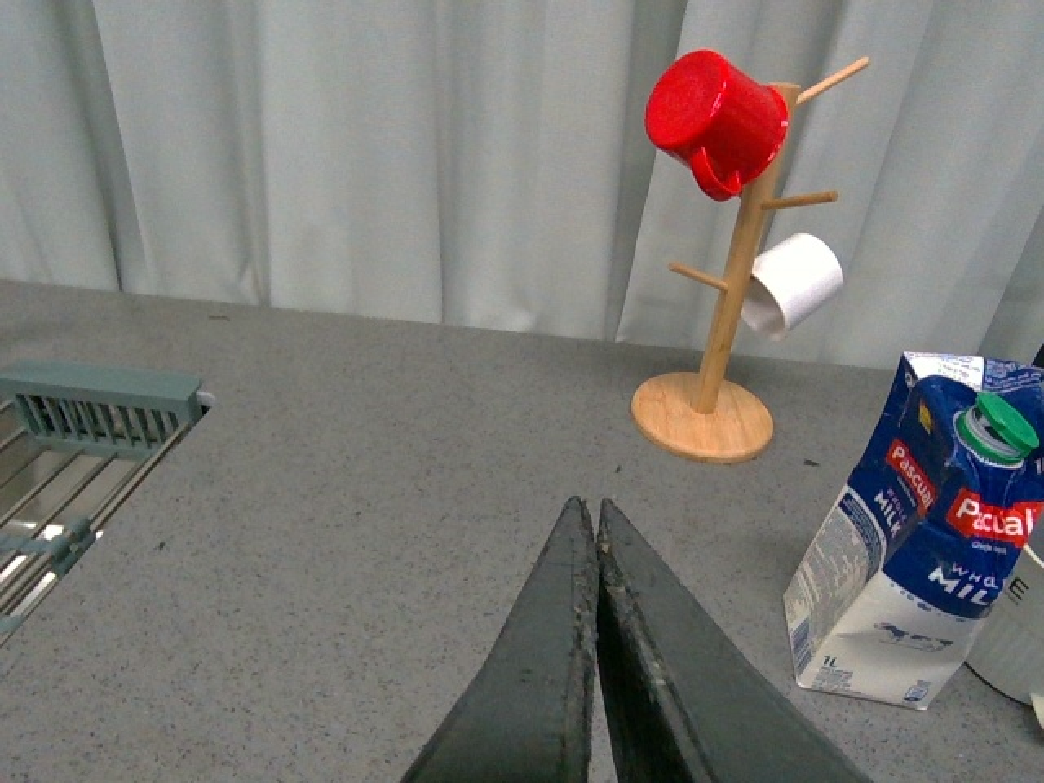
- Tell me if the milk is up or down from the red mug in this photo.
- Down.
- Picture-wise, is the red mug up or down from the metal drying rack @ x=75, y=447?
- Up.
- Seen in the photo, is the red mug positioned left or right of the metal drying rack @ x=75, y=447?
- Right.
